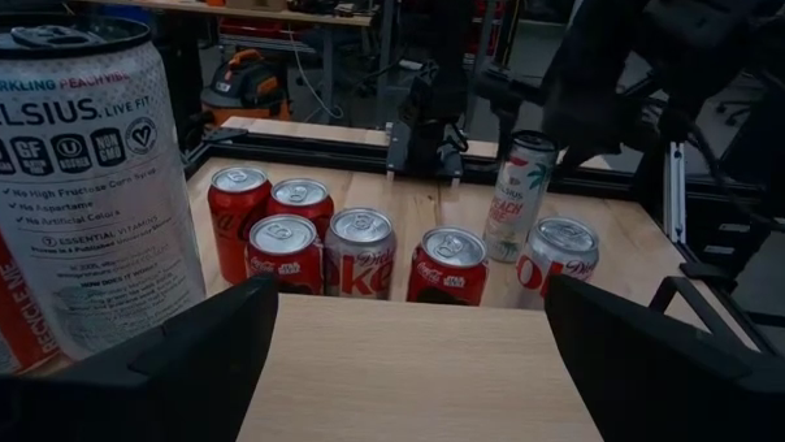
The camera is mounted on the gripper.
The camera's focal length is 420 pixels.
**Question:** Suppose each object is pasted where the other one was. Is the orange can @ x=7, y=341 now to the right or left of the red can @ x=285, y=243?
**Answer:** right

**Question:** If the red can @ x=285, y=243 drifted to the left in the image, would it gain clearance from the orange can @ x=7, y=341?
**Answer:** no

